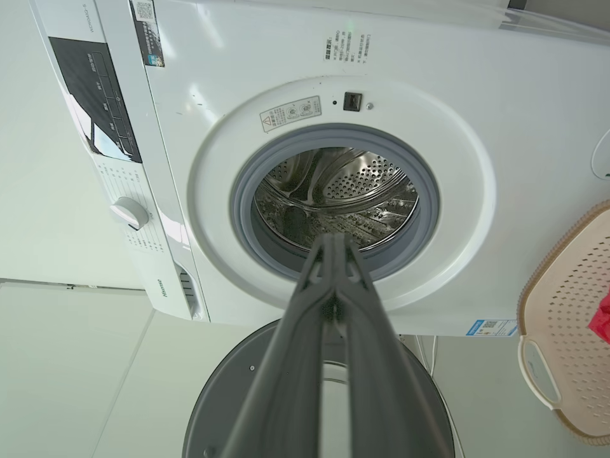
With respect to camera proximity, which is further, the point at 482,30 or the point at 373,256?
the point at 373,256

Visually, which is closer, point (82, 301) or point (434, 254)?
point (434, 254)

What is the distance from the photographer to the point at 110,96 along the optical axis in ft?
1.282

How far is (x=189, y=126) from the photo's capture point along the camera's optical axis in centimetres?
40.7

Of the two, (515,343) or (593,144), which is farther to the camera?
(515,343)

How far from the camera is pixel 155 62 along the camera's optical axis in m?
0.358

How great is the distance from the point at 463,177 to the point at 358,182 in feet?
1.552

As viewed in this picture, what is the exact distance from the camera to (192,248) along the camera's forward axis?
1.837ft

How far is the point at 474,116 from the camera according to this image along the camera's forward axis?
1.227 feet

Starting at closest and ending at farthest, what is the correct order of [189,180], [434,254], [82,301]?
[189,180] < [434,254] < [82,301]

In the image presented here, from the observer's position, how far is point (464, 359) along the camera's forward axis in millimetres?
994

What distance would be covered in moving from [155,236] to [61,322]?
1.136 meters

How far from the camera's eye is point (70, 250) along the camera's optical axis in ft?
4.384

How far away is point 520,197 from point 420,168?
0.162 meters

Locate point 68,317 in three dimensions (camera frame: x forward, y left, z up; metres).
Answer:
(1.358, 0.971, -0.363)

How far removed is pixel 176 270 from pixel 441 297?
511mm

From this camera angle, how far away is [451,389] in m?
1.076

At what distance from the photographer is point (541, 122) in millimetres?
374

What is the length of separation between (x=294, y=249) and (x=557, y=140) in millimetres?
471

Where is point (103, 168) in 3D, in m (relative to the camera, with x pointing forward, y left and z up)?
(0.472, 0.288, 0.086)

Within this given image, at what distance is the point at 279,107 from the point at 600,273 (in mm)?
554

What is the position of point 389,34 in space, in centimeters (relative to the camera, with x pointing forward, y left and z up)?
(32.3, -8.8, 20.4)

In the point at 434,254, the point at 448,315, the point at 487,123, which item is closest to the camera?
the point at 487,123
